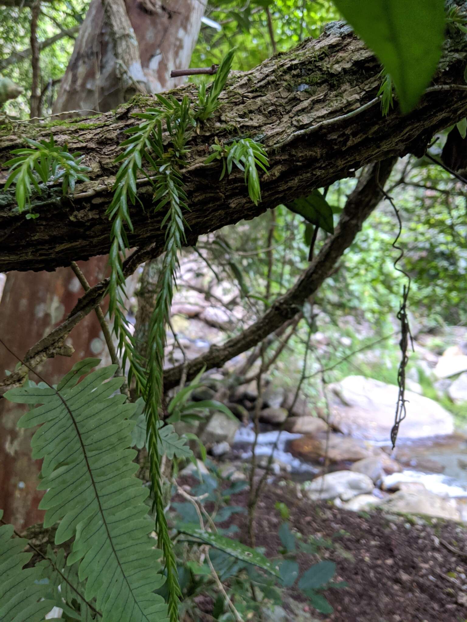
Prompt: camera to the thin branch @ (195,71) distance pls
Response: 75.2 cm.

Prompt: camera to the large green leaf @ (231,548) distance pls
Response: 100.1 cm.

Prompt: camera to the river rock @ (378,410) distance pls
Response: 443.3 cm.

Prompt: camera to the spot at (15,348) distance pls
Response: 115.5 cm.

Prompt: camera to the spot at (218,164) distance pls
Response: 63.2 cm.

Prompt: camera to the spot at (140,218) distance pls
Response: 64.0 cm.

